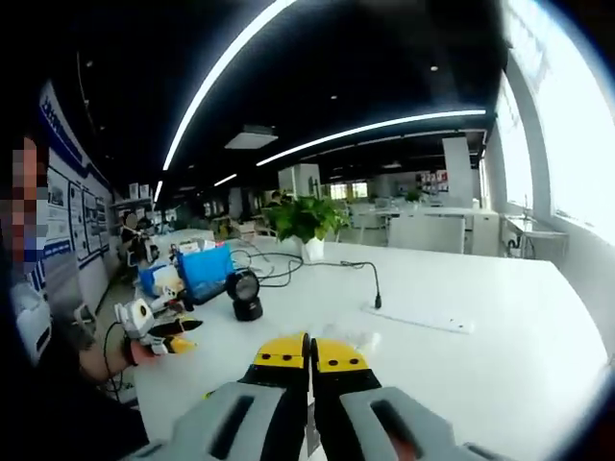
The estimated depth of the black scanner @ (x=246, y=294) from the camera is forty-eight centimetres.
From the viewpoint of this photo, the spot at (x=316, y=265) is ninety-one centimetres away.
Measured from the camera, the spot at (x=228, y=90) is two hundred fourteen centimetres away.
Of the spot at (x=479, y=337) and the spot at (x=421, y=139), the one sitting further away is the spot at (x=421, y=139).
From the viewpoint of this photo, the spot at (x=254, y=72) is one hundred eighty-seven centimetres away.
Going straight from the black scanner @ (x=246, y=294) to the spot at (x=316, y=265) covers forty-six centimetres.
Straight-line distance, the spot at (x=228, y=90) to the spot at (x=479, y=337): three hundred thirty-nine centimetres.
